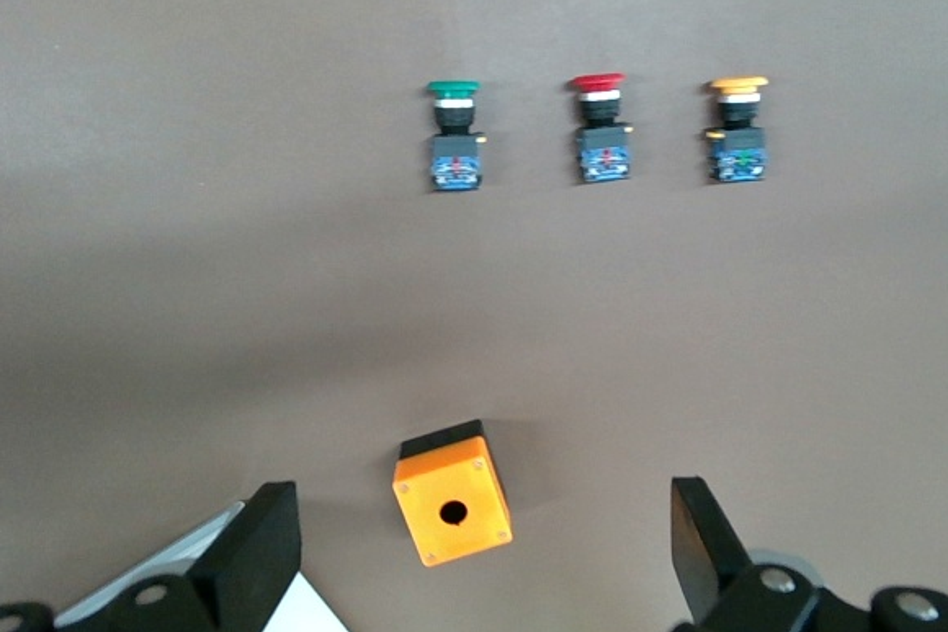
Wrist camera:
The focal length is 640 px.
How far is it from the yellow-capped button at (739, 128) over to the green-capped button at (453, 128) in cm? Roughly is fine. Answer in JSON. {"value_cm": 21}
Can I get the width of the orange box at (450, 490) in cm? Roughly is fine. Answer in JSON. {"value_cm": 8}
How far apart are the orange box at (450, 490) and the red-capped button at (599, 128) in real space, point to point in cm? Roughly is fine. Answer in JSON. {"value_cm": 29}
